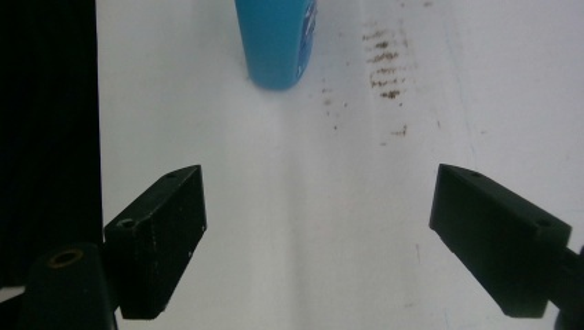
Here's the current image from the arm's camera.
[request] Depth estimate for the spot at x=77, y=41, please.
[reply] 284 millimeters
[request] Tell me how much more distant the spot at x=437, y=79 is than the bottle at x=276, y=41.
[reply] 74 millimeters
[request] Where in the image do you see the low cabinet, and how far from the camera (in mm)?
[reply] No low cabinet visible
